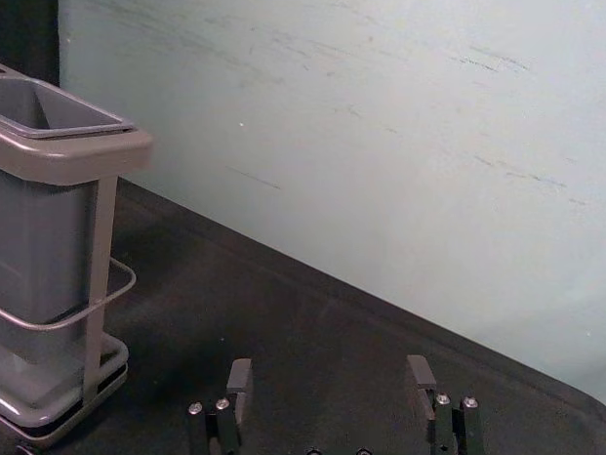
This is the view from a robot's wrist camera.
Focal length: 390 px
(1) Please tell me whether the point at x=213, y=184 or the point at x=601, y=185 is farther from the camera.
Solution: point at x=213, y=184
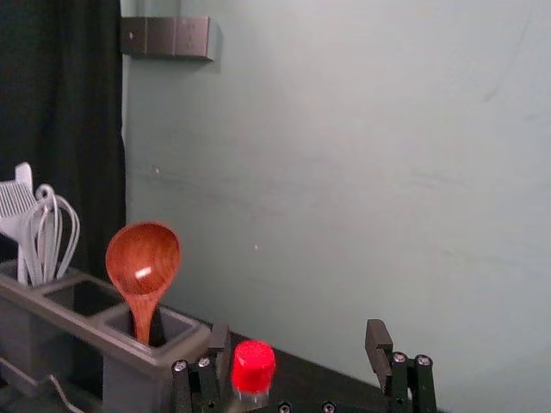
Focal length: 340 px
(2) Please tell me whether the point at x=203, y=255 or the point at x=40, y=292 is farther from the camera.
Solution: point at x=203, y=255
